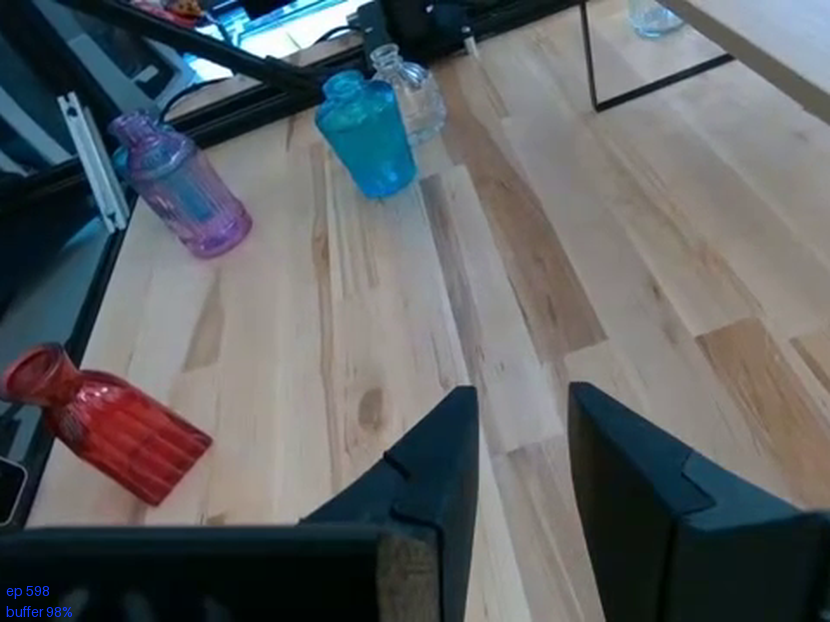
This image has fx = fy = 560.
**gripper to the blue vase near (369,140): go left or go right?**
left

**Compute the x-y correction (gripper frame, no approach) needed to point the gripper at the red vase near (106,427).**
left 22.0 cm / down 11.9 cm

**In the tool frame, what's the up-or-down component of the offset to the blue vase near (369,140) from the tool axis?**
up 2.6 cm

